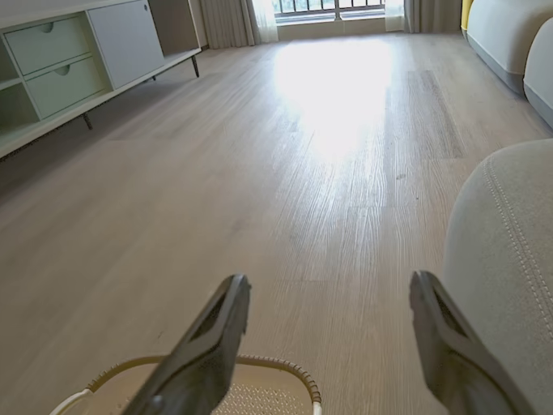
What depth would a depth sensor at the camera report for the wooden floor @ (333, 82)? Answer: 2.14 m
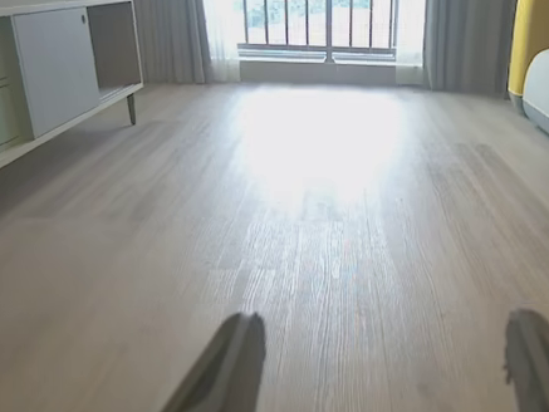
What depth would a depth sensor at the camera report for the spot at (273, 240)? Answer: 1.54 m
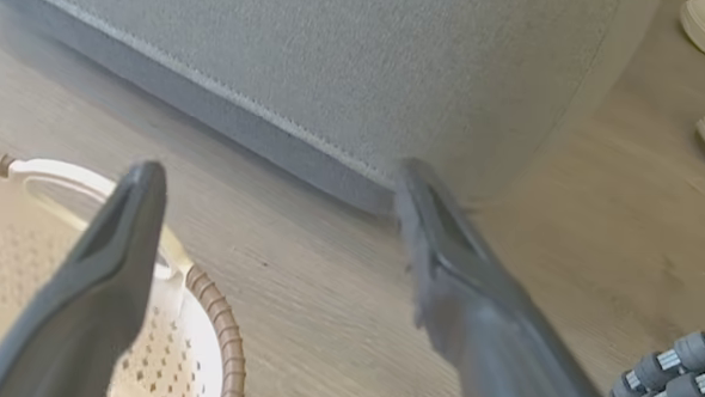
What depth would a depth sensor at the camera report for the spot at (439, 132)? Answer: 0.38 m
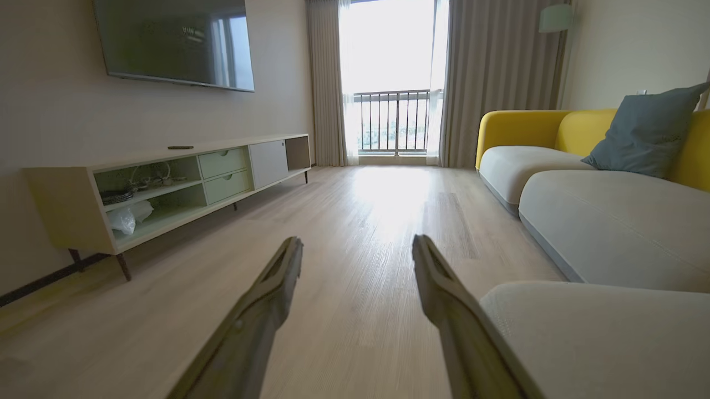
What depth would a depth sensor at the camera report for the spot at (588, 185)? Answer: 1.07 m
